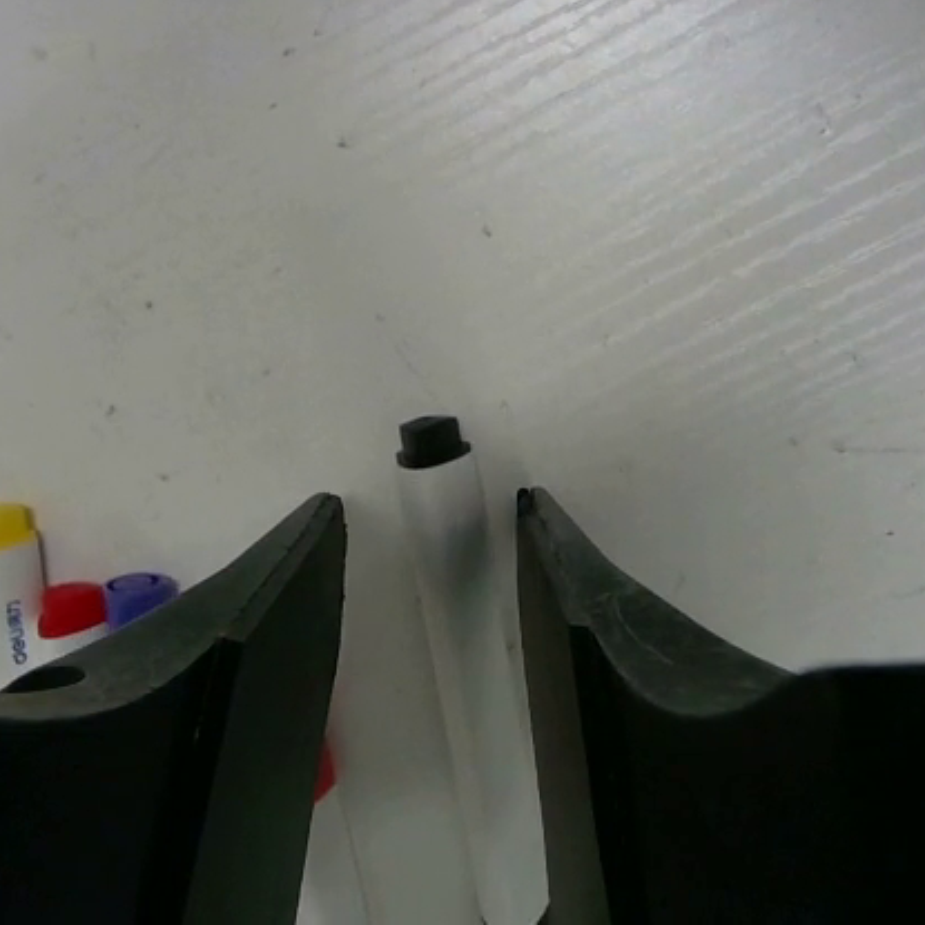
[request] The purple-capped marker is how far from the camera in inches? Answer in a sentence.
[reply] The photo places the purple-capped marker at a depth of 6.2 inches.
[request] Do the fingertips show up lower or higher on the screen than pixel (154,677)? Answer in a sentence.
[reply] In the image, the fingertips appear higher than pixel (154,677).
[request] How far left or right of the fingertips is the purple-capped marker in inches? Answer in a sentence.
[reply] The horizontal offset in the image from the tool tip to the purple-capped marker is 2.1 inches left.
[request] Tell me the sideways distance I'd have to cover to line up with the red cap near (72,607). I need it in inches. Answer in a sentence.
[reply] The TCP must translate sideways to align with the red cap near (72,607), by 2.6 inches left.
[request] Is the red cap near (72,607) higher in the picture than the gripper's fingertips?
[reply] No.
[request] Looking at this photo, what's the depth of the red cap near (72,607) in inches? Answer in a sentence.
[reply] Measured from the camera, the red cap near (72,607) is 6.4 inches away.
